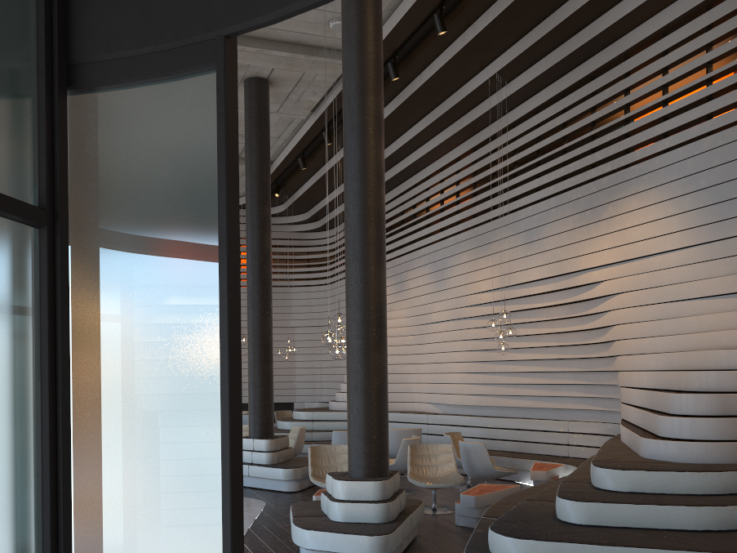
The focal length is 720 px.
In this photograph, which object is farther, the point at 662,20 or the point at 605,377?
the point at 605,377

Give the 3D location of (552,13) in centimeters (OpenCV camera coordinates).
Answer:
(212, -301, 882)

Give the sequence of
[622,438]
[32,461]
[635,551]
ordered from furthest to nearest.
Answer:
[622,438], [635,551], [32,461]

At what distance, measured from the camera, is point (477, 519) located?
7.27 meters

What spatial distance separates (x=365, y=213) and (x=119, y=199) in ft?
15.3

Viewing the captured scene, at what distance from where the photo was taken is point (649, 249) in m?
8.02

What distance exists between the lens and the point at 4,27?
1728 mm

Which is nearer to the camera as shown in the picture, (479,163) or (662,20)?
(662,20)

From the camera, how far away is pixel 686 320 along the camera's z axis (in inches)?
286

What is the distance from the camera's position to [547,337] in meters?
10.3

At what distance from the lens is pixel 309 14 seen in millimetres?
9486

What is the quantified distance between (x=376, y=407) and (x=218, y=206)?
187 inches

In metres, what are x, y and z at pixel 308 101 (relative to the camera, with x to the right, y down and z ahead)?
(-0.97, -2.77, 11.97)

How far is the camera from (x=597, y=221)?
351 inches

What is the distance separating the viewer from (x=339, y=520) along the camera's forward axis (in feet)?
19.6

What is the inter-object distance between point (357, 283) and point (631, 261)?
11.8 ft

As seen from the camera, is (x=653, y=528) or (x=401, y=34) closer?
(x=653, y=528)

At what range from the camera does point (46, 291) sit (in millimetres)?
1773

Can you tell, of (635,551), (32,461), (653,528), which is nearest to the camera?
(32,461)

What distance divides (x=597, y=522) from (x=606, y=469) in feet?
1.78

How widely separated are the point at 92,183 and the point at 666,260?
7.05 m

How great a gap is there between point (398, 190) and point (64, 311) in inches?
520

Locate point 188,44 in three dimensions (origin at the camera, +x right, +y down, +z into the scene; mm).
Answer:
(-440, -561, 1835)
